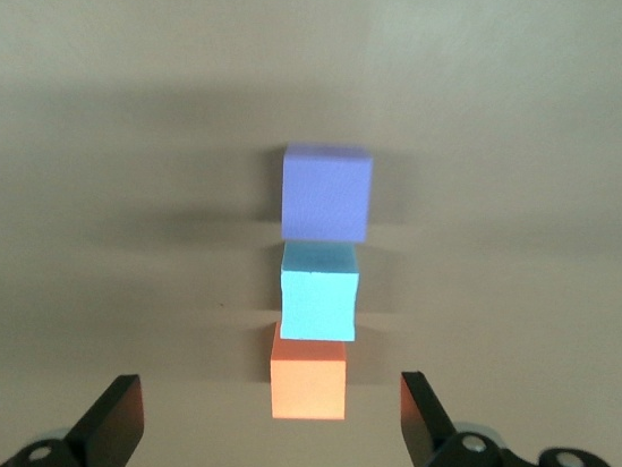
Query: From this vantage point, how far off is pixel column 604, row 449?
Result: 18 inches
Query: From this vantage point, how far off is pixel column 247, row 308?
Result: 16 inches
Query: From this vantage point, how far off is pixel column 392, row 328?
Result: 16 inches
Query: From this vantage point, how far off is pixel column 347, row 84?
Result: 13 inches
